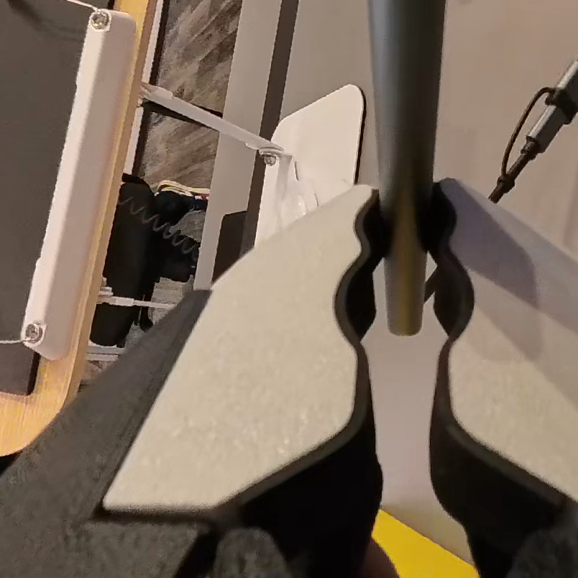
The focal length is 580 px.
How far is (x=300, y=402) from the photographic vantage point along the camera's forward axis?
0.254 ft

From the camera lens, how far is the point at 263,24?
0.65 metres

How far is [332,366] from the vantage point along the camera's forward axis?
81 mm

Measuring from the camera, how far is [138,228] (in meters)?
1.77

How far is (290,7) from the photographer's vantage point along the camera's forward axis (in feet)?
1.92

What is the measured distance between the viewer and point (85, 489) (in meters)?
0.07

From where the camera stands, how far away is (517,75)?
0.914ft

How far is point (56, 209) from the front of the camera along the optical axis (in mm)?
365

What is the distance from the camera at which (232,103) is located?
70.1 cm
